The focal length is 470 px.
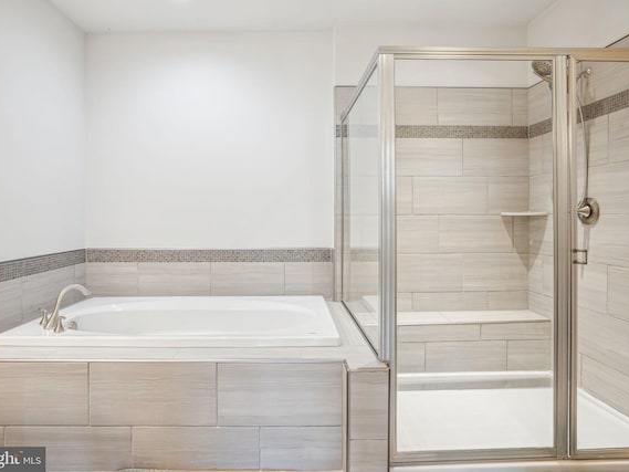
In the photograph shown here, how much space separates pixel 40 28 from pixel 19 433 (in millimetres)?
2264

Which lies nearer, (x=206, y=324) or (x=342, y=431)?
(x=342, y=431)

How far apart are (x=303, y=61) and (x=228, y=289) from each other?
1.72 metres

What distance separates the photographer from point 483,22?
10.6 ft

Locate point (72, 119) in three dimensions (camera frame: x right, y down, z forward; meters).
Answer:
(-1.62, -0.78, 3.21)

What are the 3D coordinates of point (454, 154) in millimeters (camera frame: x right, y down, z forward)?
(583, -339, 1954)

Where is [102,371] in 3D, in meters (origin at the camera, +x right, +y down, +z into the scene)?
(-0.92, 0.59, 2.07)

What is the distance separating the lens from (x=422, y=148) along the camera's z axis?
6.49 ft

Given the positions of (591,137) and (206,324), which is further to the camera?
(206,324)

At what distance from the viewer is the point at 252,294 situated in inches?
134

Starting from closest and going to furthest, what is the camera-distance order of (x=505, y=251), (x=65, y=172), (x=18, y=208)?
(x=505, y=251) → (x=18, y=208) → (x=65, y=172)

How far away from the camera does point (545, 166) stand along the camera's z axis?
1956 mm

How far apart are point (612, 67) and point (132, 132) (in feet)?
9.58

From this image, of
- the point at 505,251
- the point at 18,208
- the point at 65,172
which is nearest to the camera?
the point at 505,251

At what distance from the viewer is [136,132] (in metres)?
3.39

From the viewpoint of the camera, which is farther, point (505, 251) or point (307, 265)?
point (307, 265)

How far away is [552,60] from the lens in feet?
6.40

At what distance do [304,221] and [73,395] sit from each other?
6.05ft

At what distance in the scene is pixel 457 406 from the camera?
2009 mm

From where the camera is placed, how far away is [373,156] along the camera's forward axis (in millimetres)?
2165

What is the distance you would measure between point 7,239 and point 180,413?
4.55 ft

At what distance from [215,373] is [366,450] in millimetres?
719

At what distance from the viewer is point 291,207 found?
3.41 metres
